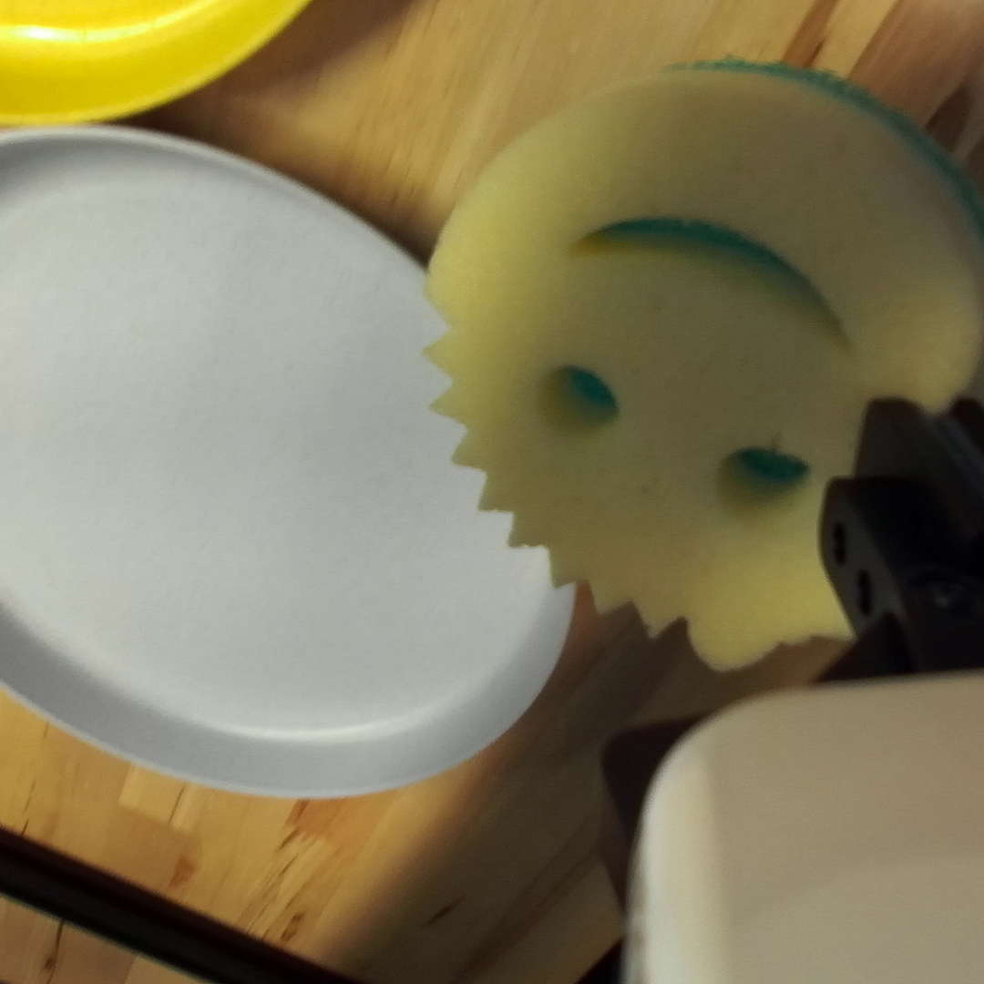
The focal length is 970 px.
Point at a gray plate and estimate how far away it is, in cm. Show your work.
Pixel: (194, 457)
Edge pixels: (12, 131), (323, 796)
Span in the image = sqrt((323 - 12)**2 + (796 - 131)**2) = 734 px
Real span ~ 24.8 cm
Depth = focal length * real span / span in the image = 970 * 24.8 / 734 = 32.8 cm
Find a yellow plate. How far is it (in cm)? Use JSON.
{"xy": [31, 46], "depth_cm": 25.2}
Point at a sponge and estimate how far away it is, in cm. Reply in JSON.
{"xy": [685, 391], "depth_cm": 15.8}
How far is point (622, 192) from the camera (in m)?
0.144
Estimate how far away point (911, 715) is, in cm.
7.6
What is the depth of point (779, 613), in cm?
17.5
